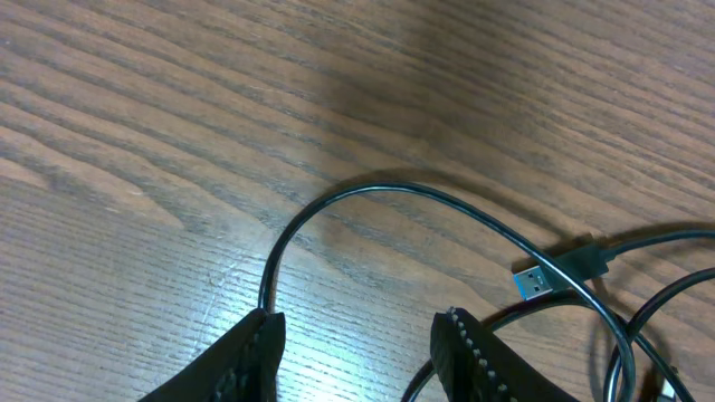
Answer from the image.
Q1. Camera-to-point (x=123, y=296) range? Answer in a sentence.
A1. From the viewpoint of this photo, point (x=123, y=296) is 16.2 cm away.

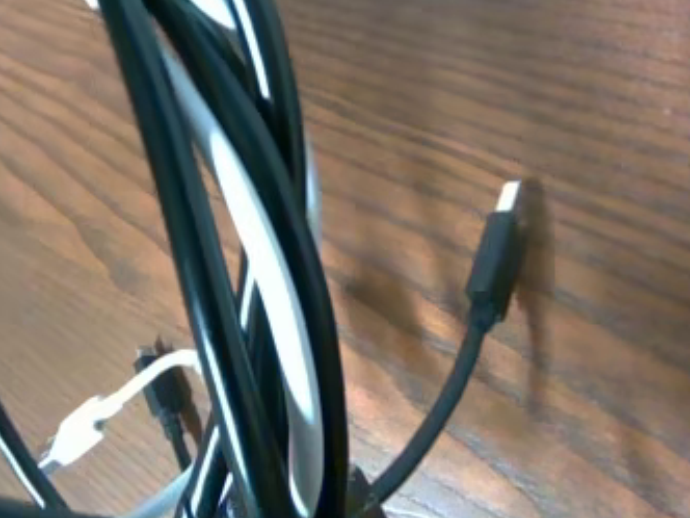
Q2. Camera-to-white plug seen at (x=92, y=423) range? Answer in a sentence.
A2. From the viewpoint of this photo, the white plug seen at (x=92, y=423) is 23.9 cm away.

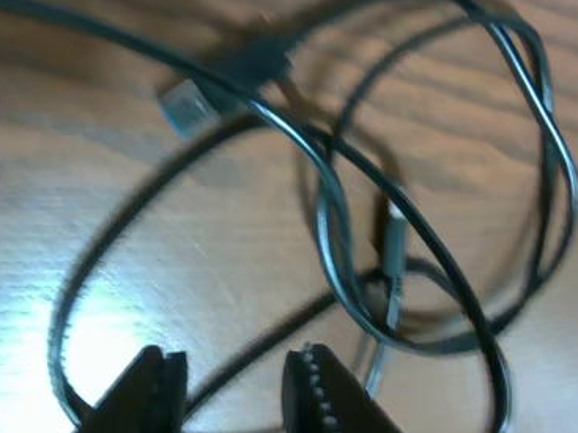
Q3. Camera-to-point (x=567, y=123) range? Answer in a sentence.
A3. From the viewpoint of this photo, point (x=567, y=123) is 22.4 cm away.

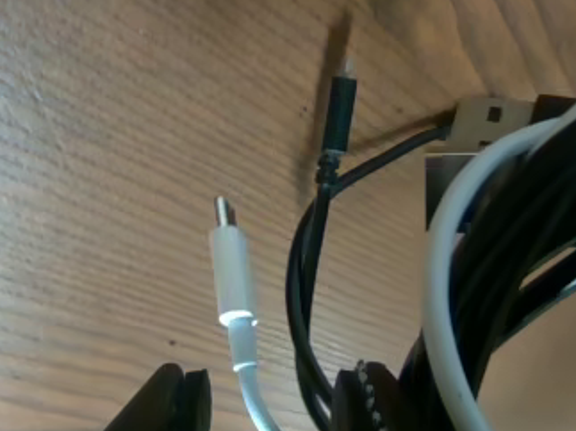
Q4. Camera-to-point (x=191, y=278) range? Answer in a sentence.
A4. From the viewpoint of this photo, point (x=191, y=278) is 20.5 cm away.

